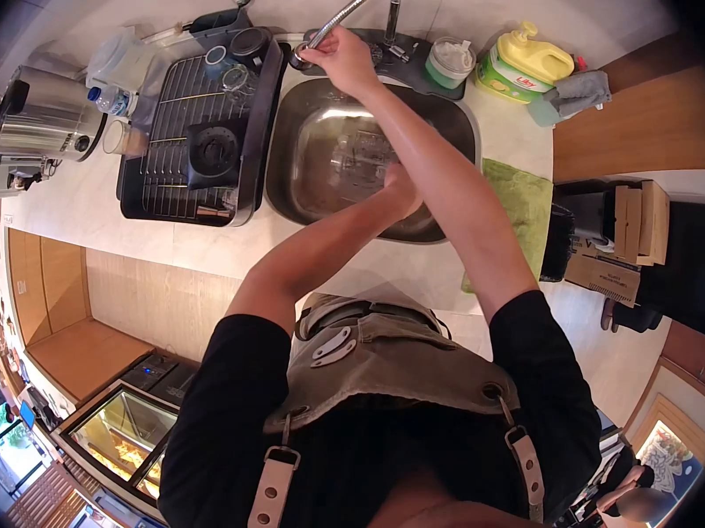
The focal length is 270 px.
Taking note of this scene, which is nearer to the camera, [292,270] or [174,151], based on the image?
[292,270]

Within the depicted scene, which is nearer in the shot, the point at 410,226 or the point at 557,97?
the point at 557,97

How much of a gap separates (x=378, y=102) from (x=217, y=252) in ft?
1.48

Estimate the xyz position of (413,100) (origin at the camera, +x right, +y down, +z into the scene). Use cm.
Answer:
(19.2, -49.6, 70.0)

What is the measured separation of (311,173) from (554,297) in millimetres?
1739

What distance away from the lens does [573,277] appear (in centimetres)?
132.2

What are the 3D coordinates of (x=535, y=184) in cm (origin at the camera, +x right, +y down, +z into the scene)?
(43.3, -18.7, 51.2)

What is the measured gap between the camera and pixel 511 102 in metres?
0.48

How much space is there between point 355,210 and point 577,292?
6.674 ft

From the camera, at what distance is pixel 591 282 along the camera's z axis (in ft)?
3.82

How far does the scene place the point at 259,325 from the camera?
0.27 metres

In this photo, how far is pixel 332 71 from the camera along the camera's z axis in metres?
0.31

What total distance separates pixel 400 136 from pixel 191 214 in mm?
443

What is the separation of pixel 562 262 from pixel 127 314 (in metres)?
2.88

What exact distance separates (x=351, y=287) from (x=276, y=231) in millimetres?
193

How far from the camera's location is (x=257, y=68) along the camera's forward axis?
385mm

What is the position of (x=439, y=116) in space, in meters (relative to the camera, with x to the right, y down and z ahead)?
(0.242, -0.402, 0.636)

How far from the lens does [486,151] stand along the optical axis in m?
0.51

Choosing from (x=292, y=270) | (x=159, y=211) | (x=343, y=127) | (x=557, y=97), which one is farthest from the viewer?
(x=343, y=127)

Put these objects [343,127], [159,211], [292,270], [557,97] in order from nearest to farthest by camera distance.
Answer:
1. [292,270]
2. [557,97]
3. [159,211]
4. [343,127]

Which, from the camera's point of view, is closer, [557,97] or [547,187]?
[557,97]

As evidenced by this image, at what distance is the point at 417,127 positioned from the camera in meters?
0.29

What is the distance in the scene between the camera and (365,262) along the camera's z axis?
552 millimetres
